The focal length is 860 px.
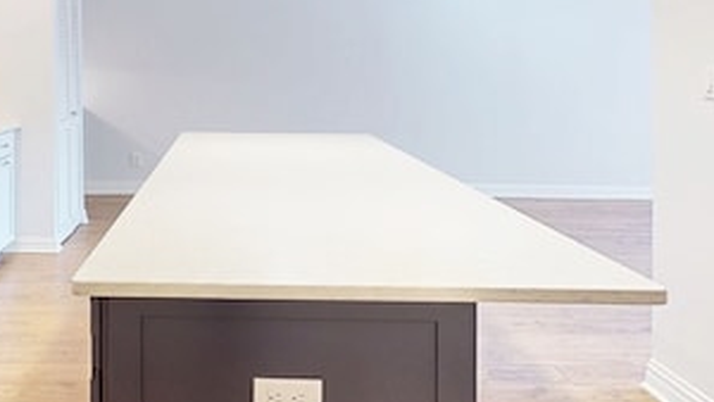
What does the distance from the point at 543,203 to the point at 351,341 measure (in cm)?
701

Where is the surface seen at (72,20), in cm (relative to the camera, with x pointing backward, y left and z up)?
(-614, 209, 133)

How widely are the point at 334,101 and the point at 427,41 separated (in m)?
1.08

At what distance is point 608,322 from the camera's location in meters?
4.36

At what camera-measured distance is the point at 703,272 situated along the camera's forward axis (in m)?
3.01

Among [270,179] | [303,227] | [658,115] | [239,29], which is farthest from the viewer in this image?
[239,29]

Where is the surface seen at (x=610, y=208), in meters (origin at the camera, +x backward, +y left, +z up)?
(-8.01, -2.30, -0.05)

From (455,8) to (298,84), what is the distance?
5.58 ft

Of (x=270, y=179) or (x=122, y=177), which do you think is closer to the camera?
(x=270, y=179)

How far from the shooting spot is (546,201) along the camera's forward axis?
8453 mm

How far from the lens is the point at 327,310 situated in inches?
59.7

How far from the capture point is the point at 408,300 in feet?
4.70

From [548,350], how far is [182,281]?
2764 mm

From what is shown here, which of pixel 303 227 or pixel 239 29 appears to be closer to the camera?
pixel 303 227

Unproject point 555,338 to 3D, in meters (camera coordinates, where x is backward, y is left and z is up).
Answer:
(-4.07, -0.91, -0.63)

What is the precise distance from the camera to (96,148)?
27.0 ft

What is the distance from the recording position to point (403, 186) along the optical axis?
2621 mm

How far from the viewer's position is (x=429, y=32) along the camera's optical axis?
8.36m

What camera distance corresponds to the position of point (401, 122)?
844cm

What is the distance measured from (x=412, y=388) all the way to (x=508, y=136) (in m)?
7.20

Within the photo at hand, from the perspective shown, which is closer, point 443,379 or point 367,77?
point 443,379

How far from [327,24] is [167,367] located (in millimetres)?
7010

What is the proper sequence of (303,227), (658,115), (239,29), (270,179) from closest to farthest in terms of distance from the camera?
1. (303,227)
2. (270,179)
3. (658,115)
4. (239,29)
